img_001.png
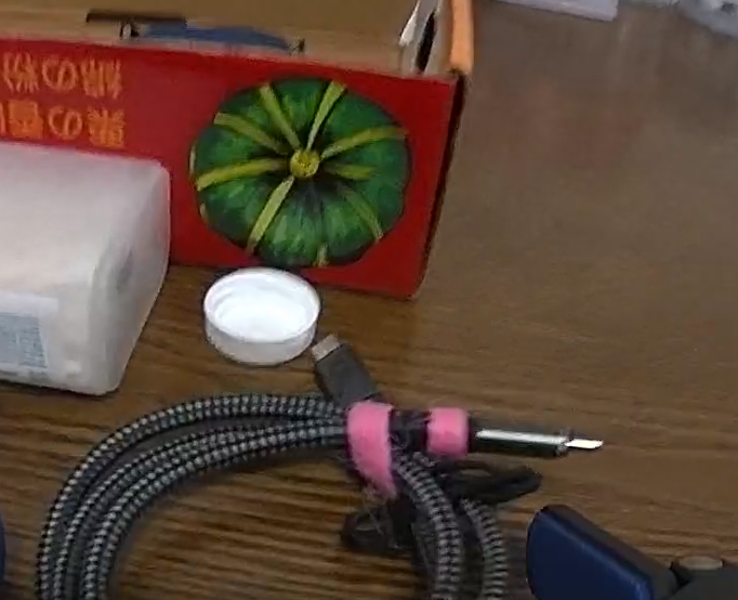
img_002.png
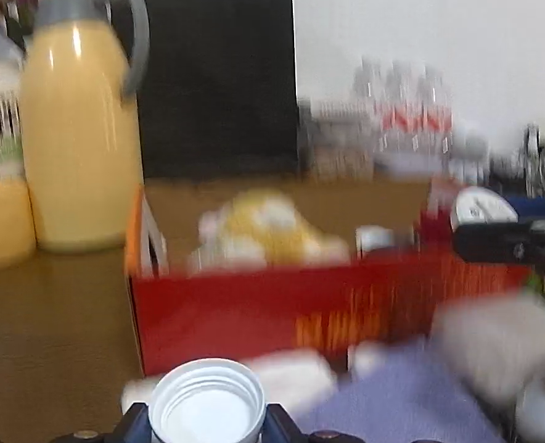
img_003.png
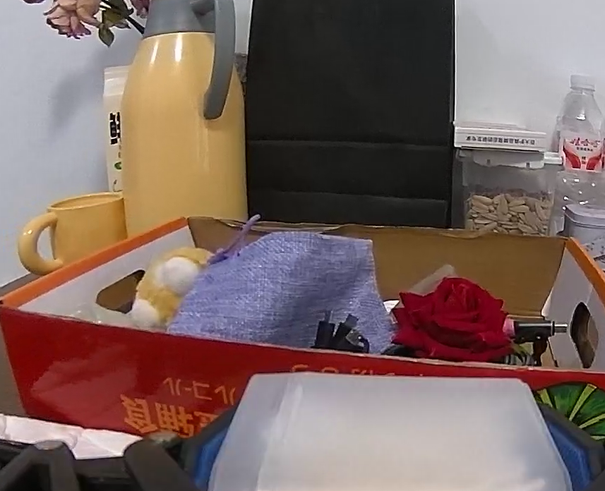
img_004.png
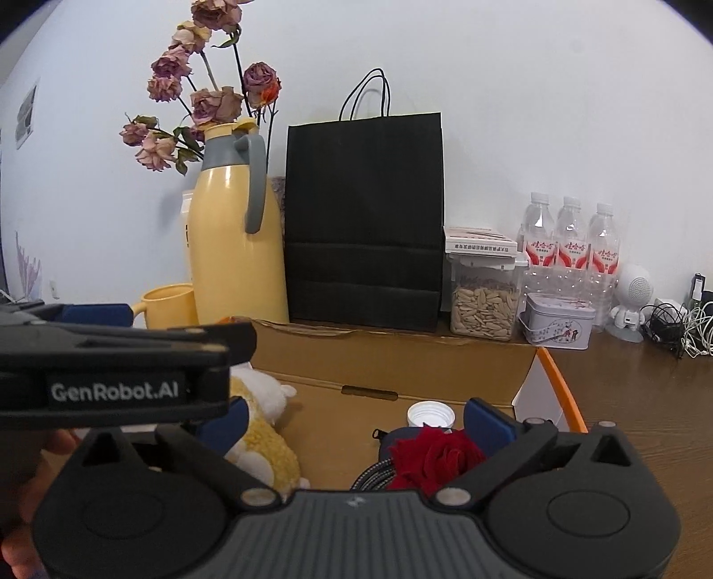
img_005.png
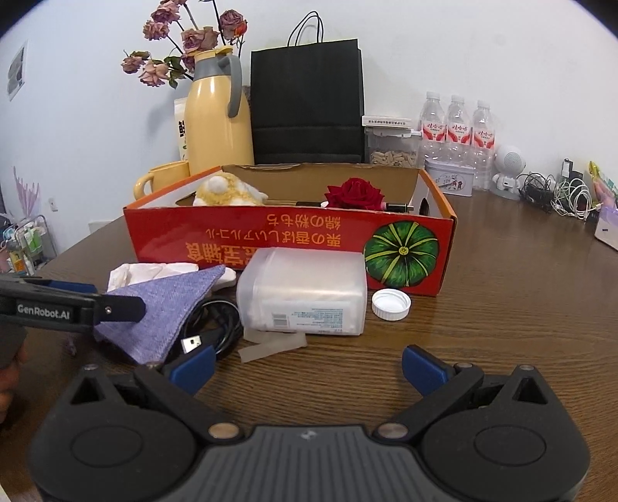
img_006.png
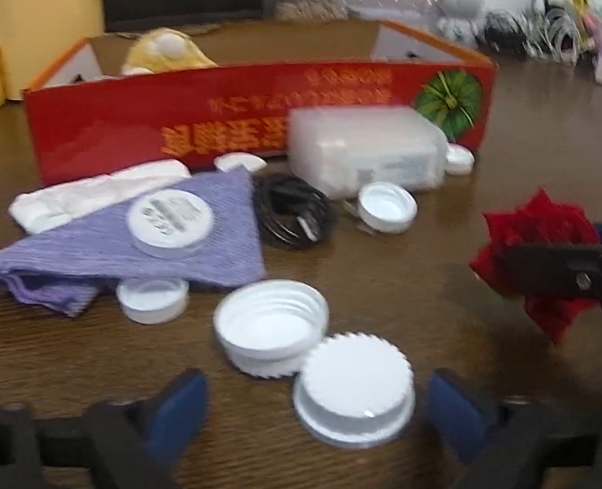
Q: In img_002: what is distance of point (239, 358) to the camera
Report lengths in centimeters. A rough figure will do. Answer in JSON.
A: {"result_cm": 25}
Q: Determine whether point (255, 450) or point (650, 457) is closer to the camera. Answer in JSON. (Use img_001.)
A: {"result": "point (255, 450)"}
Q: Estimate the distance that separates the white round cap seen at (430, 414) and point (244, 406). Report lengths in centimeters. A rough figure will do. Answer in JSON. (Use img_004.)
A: {"result_cm": 19}
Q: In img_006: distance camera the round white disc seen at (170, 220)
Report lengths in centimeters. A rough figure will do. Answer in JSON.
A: {"result_cm": 22}
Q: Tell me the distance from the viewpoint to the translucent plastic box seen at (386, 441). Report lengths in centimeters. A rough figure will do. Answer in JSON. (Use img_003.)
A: {"result_cm": 10}
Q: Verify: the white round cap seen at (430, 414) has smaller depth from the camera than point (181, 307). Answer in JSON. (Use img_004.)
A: {"result": true}
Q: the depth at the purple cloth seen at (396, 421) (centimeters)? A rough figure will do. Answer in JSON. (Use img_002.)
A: {"result_cm": 18}
